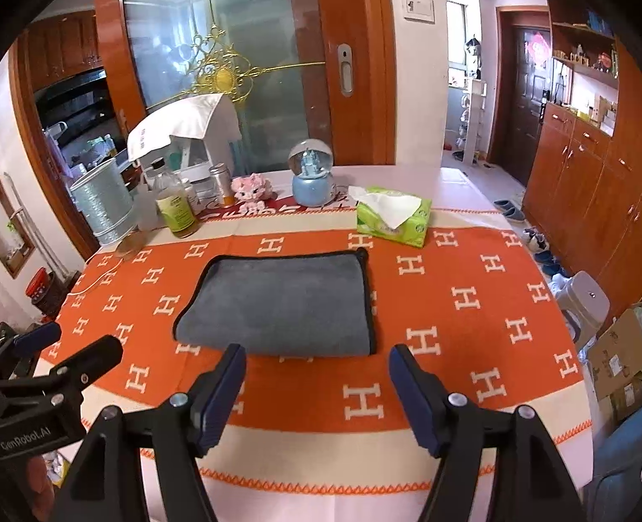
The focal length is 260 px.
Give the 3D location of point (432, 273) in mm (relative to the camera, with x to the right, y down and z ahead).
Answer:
(191, 19, 413)

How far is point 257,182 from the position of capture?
0.578 meters

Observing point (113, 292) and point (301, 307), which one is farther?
point (113, 292)

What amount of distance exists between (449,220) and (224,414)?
56.0cm

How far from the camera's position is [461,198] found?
584mm

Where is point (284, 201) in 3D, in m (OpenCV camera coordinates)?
(-0.090, -0.148, 0.623)

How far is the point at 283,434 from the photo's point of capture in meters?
0.251

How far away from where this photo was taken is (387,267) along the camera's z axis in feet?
1.417

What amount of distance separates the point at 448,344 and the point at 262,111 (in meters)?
0.775

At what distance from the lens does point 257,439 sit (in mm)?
246

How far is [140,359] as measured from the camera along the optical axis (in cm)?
32.9

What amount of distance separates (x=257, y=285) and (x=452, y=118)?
3290mm

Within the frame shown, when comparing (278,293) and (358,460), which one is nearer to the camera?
(358,460)

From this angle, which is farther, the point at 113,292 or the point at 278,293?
the point at 113,292

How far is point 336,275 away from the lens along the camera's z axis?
0.414 metres

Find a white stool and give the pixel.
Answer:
[584,298]

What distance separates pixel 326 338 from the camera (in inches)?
12.77

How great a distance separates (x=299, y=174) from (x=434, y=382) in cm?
54.7
